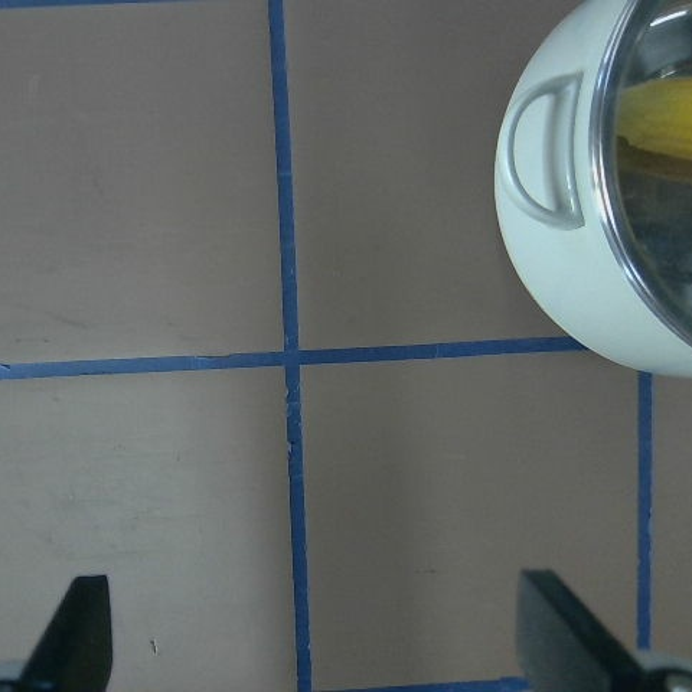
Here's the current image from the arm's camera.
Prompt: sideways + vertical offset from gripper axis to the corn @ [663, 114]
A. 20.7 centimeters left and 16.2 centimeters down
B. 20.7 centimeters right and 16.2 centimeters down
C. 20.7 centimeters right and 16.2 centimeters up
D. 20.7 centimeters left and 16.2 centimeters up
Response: C.

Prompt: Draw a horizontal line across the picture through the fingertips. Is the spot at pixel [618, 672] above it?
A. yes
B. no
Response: B.

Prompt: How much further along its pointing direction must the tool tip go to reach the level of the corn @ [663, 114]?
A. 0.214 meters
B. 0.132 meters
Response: A.

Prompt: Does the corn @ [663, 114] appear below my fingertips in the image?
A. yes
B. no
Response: B.

